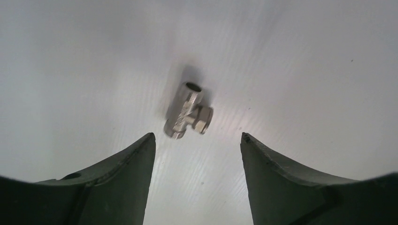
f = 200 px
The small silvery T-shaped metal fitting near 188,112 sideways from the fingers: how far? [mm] Left by 8 millimetres.
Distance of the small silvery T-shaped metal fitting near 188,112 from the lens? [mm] 181 millimetres.
